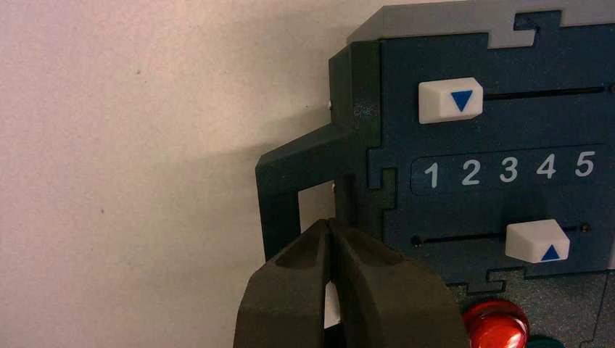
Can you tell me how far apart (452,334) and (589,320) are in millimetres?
120

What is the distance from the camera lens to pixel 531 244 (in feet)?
0.368

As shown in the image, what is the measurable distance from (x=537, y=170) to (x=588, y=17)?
52 millimetres

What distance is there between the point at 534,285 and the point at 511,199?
44 mm

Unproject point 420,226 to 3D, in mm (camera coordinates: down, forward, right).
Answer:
(19, 120, 43)

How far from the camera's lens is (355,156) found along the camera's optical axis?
111 millimetres

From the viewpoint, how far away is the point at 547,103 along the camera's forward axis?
4.25 inches

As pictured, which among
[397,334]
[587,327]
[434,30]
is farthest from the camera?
[587,327]

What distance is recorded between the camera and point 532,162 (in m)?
0.114

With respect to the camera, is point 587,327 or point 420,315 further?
point 587,327

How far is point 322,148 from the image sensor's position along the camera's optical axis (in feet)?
0.361

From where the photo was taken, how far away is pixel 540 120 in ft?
0.359

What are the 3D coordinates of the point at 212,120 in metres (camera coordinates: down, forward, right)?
(-0.028, 0.155, -0.047)

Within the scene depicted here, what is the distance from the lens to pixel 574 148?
11.3 centimetres

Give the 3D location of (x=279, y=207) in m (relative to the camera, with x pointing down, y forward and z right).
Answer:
(0.012, 0.116, -0.010)

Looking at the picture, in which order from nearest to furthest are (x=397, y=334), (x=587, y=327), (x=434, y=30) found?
1. (x=397, y=334)
2. (x=434, y=30)
3. (x=587, y=327)

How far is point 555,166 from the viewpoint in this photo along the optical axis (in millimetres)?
115

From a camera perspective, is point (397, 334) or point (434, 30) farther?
point (434, 30)

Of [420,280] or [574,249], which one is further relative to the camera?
[574,249]

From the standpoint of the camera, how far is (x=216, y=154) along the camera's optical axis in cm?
16.0

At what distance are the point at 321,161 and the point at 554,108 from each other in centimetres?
8.3
